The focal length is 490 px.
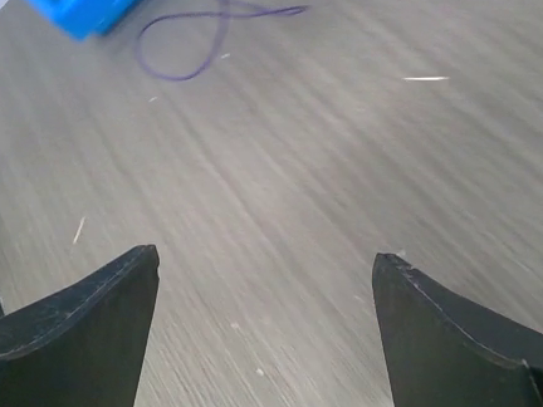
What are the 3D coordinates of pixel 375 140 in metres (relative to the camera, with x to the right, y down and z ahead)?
(0.067, -0.041, 0.317)

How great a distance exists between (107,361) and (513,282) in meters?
0.226

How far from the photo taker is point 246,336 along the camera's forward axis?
317mm

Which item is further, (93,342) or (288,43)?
(288,43)

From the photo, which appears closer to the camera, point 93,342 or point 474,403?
point 474,403

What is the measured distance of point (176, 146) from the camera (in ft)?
1.267

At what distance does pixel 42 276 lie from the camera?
0.410 m

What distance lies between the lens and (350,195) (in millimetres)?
314

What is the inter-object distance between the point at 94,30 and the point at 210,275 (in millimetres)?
260

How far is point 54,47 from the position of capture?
1.606 feet

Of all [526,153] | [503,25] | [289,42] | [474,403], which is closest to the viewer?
[474,403]

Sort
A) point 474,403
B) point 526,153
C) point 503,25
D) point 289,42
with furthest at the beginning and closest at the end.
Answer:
point 289,42
point 503,25
point 526,153
point 474,403

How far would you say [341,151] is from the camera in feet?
1.065

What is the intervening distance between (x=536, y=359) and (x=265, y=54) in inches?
13.22

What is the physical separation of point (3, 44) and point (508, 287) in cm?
54.2

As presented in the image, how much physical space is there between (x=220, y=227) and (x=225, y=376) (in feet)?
0.327

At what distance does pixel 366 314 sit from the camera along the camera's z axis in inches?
11.38

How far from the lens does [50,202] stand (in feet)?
1.411

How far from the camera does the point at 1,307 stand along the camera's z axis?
420 millimetres

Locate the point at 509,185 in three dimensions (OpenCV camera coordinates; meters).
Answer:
(0.134, -0.010, 0.275)

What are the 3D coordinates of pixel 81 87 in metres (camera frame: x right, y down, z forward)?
(-0.176, -0.108, 0.455)

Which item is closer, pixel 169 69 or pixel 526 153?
pixel 526 153

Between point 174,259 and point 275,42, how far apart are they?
179 millimetres
